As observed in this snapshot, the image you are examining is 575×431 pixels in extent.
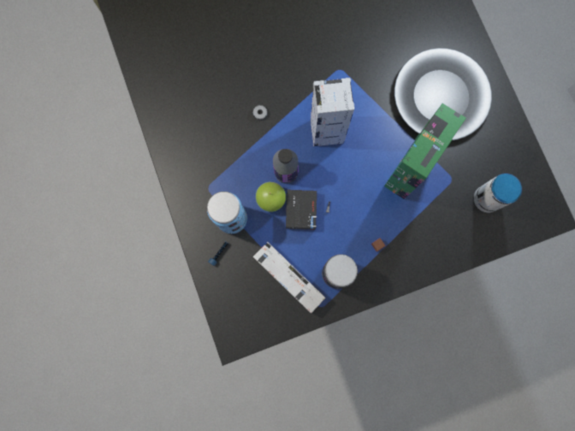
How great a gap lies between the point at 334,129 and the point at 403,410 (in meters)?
1.307

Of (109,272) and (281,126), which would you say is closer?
(281,126)

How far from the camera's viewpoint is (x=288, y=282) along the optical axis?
1165 millimetres

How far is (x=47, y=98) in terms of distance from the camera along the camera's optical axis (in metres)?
2.219

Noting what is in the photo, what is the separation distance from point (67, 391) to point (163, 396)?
1.203 feet

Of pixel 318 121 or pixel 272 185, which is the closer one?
pixel 318 121

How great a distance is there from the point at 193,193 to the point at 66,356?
46.58 inches

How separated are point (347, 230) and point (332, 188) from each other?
0.107m

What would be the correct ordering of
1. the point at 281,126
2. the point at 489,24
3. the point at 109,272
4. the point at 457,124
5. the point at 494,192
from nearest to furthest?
the point at 457,124 → the point at 494,192 → the point at 281,126 → the point at 109,272 → the point at 489,24

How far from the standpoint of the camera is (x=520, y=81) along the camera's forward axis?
2206 millimetres

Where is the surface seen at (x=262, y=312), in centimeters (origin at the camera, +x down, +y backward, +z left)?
(22.2, -119.2, 5.7)

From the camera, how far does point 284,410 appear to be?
1.997 metres

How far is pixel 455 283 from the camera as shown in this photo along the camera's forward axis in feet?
6.783

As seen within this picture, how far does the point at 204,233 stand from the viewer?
1.224 m

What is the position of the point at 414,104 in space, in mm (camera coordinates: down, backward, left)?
(-271, -1264, -311)

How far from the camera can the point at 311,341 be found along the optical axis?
2.038 m

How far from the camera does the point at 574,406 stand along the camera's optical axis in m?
1.982
